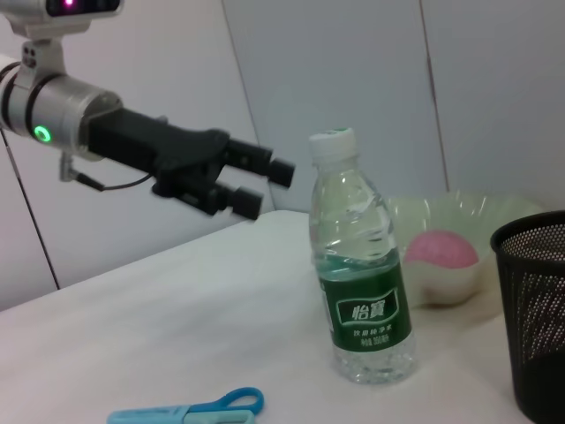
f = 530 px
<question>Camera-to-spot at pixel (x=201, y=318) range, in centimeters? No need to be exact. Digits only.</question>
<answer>56</answer>
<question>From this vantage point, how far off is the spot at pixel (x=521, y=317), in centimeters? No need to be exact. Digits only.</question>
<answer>29</answer>
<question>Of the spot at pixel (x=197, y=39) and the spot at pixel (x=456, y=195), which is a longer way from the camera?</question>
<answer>spot at pixel (x=197, y=39)</answer>
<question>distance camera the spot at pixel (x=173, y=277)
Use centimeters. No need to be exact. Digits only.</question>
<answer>72</answer>
